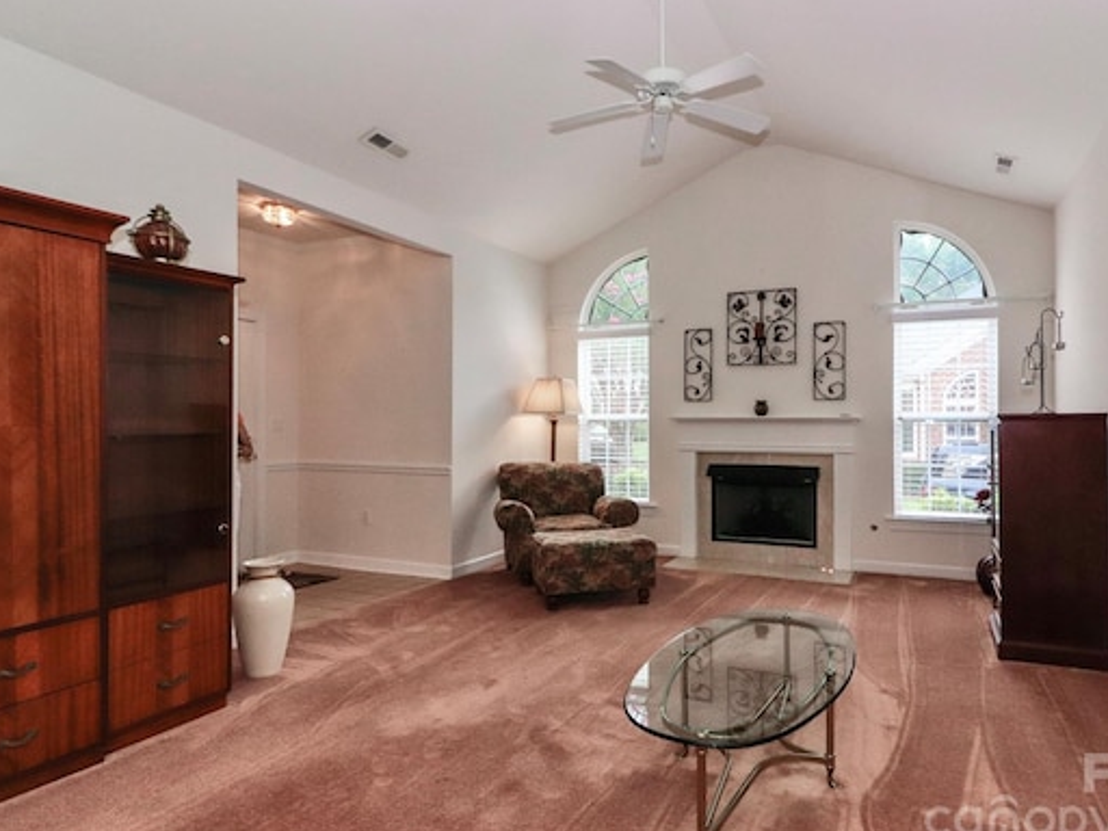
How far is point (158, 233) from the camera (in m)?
2.885
